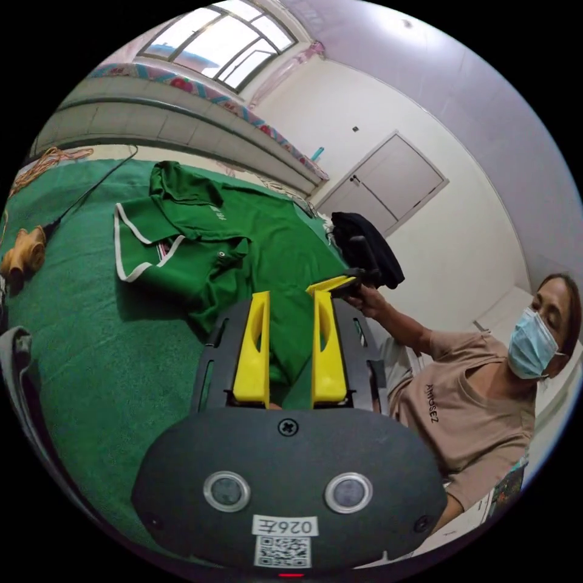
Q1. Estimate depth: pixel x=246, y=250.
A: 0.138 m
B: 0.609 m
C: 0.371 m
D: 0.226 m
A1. C

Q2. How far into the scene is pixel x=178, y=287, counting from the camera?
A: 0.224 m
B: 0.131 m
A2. A

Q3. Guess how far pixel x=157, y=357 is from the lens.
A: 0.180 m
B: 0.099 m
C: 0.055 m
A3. A

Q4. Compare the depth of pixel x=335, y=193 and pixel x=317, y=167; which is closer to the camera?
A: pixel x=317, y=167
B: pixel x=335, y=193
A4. A

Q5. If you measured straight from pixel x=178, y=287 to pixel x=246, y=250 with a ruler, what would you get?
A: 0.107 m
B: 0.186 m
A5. B

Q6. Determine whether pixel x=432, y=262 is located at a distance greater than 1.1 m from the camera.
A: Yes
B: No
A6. A

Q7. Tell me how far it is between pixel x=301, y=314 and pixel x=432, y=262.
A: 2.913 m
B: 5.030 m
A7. A

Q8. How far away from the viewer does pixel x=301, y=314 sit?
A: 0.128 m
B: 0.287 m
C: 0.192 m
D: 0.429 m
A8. D

